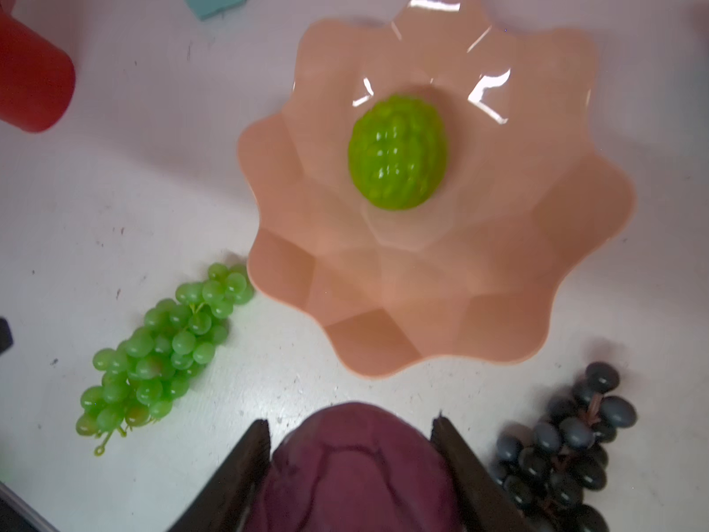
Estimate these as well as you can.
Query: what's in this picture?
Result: A top-down view of a white surface with a pink scalloped bowl holding a bumpy green item, bunches of green and black grapes beside it, and a purple rounded object between the gripper fingers.
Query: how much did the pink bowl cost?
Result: Can't tell the bowl's price from a photo.
Query: What's farther from the viewpoint: the cut-off mauve ball near 356,475 or pixel 72,448?
Result: Pixel 72,448.
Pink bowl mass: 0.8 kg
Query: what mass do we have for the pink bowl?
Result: 0.8 kg
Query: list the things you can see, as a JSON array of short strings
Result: ["pink scalloped bowl", "bumpy green object", "bunch of green grapes", "bunch of black grapes", "purple rounded object", "dark gripper fingers", "red object", "teal object", "white surface"]
